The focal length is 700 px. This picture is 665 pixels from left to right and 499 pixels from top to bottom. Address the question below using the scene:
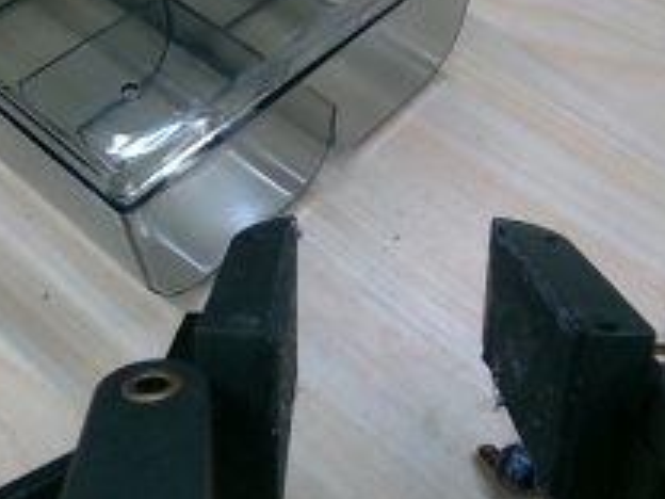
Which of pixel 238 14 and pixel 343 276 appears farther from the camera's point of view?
pixel 238 14

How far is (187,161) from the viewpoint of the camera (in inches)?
5.26

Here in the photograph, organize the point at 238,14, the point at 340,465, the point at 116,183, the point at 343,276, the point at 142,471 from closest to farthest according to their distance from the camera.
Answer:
the point at 142,471, the point at 116,183, the point at 340,465, the point at 343,276, the point at 238,14

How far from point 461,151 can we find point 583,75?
54mm

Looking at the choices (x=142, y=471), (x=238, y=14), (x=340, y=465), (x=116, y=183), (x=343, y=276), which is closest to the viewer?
(x=142, y=471)

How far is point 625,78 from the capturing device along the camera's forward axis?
0.710 feet

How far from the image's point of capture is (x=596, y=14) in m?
0.232

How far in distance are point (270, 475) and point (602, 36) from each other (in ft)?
0.663

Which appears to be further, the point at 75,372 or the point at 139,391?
the point at 75,372

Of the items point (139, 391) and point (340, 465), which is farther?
point (340, 465)

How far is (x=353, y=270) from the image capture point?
175 millimetres

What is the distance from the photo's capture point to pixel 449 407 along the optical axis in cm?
15.7

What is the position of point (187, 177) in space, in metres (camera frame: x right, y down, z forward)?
(-0.028, -0.014, 0.135)

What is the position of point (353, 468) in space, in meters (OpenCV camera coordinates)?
(0.004, 0.046, 0.149)

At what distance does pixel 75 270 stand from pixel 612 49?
17.8 cm

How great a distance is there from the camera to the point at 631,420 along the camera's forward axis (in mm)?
74

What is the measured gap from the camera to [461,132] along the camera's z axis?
7.92 inches

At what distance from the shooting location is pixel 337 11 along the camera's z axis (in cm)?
15.6

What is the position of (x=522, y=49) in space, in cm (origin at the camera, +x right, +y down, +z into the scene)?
(6.1, -6.5, 22.2)

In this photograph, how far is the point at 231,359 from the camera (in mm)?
73

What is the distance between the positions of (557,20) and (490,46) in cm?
2.8

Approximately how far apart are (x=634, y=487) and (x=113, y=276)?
13.1 cm

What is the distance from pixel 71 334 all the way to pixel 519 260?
114 mm
